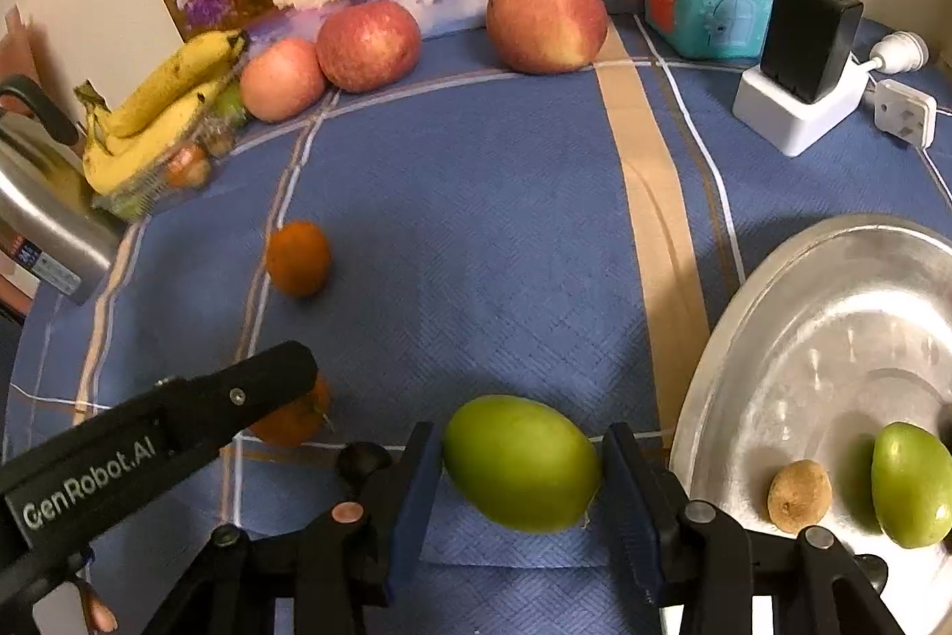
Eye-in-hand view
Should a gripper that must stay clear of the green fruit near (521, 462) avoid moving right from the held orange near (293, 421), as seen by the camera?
yes
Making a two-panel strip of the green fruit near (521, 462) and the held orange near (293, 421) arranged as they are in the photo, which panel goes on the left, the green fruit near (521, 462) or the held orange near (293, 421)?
the held orange
